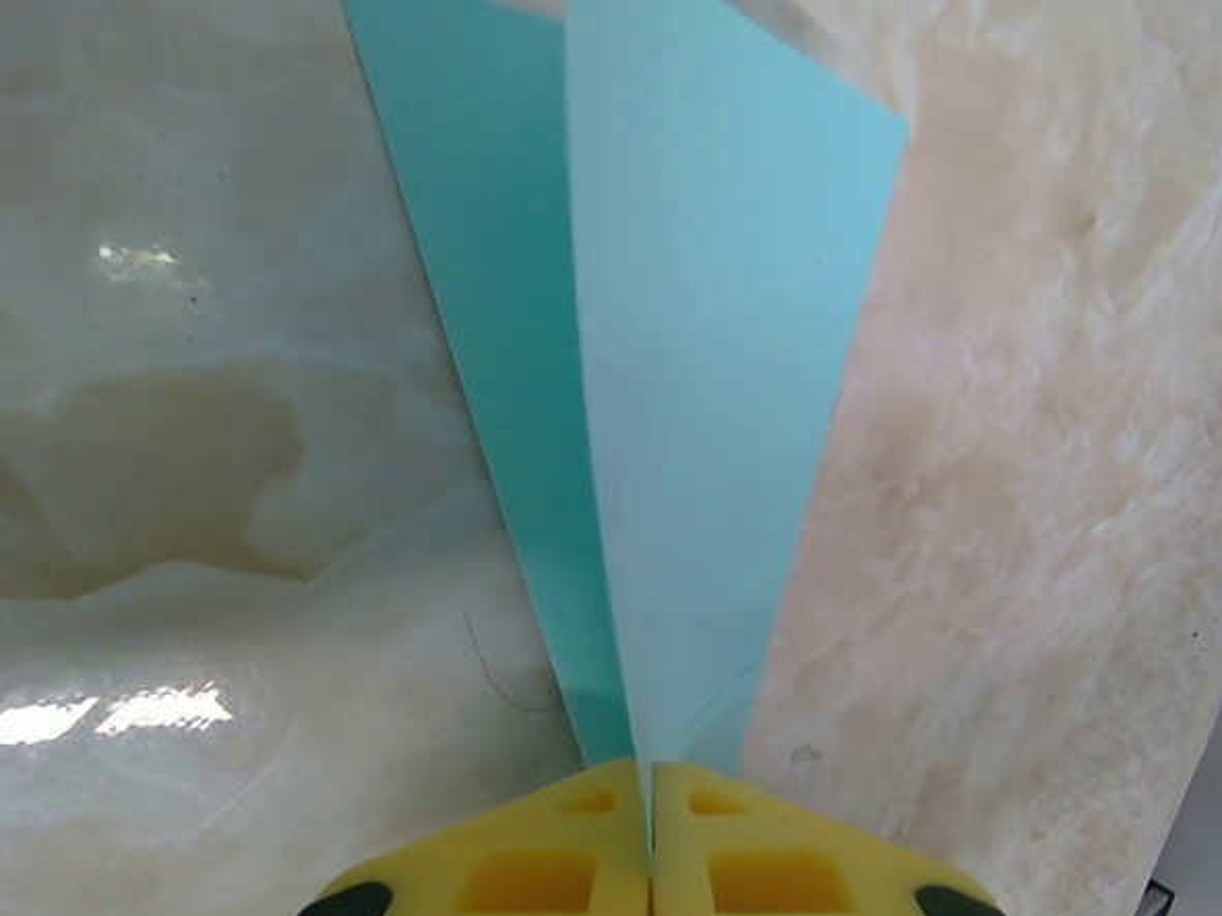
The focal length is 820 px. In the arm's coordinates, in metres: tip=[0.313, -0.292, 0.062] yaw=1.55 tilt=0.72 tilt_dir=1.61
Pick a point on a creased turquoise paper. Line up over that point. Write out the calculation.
Creased turquoise paper: pixel (466, 73)
Going straight down, the gripper lands at: (456, 630)
Gap right in the image: about 0.008 m
Gap up in the image: about 0.077 m
Image right, in the arm's axes = (cos(yaw), sin(yaw)) = (cos(1.55), sin(1.55)) = (0.021, 1.000)
Image up, in the arm's axes = (-sin(yaw), cos(yaw)) = (-1.000, 0.021)
Move = gap right * image right + gap up * image up = 0.008 * (0.021, 1.000) + 0.077 * (-1.000, 0.021) = (-0.077, 0.010) m
New position = tip + move = (0.313, -0.292) + (-0.077, 0.010) = (0.236, -0.282) m
Distance to move = sqrt((-0.077)^2 + 0.010^2) = 0.078 m
Lined up to begin with (within 0.02 m)? 0.078 >= 0.02, so no
